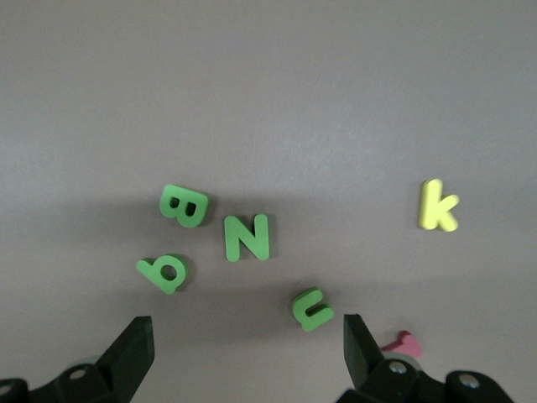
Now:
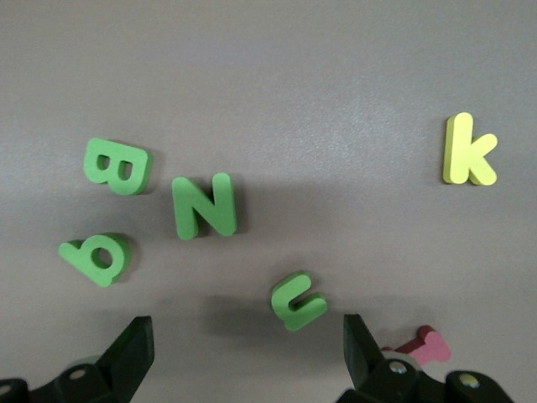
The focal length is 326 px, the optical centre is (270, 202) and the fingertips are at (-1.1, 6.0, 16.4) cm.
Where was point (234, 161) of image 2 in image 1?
[269, 205]
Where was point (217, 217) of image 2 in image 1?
[256, 246]
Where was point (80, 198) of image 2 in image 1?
[154, 227]
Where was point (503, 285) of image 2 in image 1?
[461, 302]
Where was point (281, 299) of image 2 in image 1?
[300, 307]
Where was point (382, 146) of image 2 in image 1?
[376, 199]
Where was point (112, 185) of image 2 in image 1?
[179, 219]
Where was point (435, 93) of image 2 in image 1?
[415, 163]
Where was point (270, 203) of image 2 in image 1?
[294, 237]
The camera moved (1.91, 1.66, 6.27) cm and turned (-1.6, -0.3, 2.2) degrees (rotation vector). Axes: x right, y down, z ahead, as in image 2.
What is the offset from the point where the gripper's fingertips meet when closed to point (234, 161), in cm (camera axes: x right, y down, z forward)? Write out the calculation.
Same point in image 1: (269, 205)
Lens distortion: small
Without the rotation = (269, 205) rotated by (1.6, 0.3, -2.2) degrees = (271, 196)
Shift in x = 271 - 234 = 37 px
Pixels from centre = 271 - 270 = 1 px
Depth = (focal length × move right - pixels from centre × move ahead) / shift = (326 × 1.91 - 1 × 6.27) / 37 = (622.66 - 6.27) / 37 = 616.39 / 37 = 16.7 cm
Right of the camera = (x - centre x) × depth / focal length = (234 - 270) × 16.7 / 326 = -1.8 cm
Down from the camera = (y - centre y) × depth / focal length = (161 - 202) × 16.7 / 326 = -2.1 cm
Offset = (right, down, depth) - fingertips = (-1.8, -2.1, 16.7) - (-1.1, 6.0, 16.4) = (-0.7, -8.1, 0.3) cm
Between the fingers? no
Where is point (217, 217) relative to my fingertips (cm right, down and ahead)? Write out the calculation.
Same point in image 1: (256, 246)
Lens distortion: small
Without the rotation = (256, 246) rotated by (1.6, 0.3, -2.2) degrees = (259, 237)
Shift in x = 259 - 217 = 42 px
Pixels from centre = 259 - 270 = -11 px
Depth = (focal length × move right - pixels from centre × move ahead) / shift = (326 × 1.91 - (-11) × 6.27) / 42 = (622.66 - (-68.97)) / 42 = 691.63 / 42 = 16.5 cm
Right of the camera = (x - centre x) × depth / focal length = (217 - 270) × 16.5 / 326 = -2.7 cm
Down from the camera = (y - centre y) × depth / focal length = (217 - 202) × 16.5 / 326 = 0.8 cm
Offset = (right, down, depth) - fingertips = (-2.7, 0.8, 16.5) - (-1.1, 6.0, 16.4) = (-1.6, -5.2, 0.1) cm
Between the fingers? no
